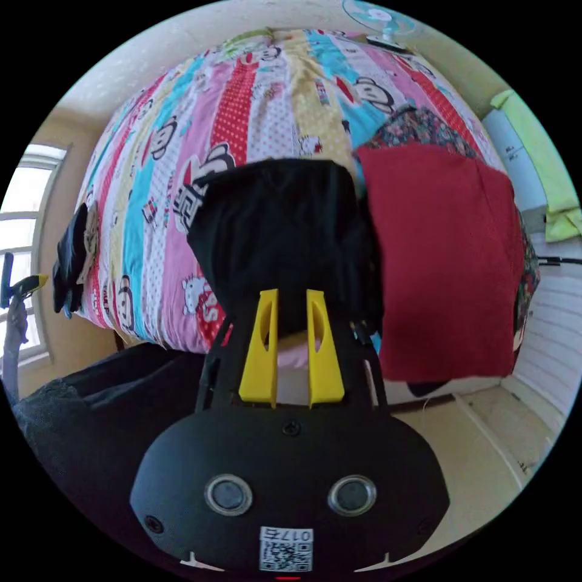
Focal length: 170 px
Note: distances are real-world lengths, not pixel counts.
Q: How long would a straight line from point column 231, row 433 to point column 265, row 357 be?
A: 4 cm.
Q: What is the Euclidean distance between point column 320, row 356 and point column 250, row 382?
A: 3 cm.
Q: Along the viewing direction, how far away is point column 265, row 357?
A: 7 cm.
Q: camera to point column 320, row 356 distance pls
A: 7 cm.
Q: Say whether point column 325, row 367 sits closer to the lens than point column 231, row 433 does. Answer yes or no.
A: No.
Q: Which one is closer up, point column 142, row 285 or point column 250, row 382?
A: Point column 250, row 382.
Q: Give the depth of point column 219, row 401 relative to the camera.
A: 6 cm.
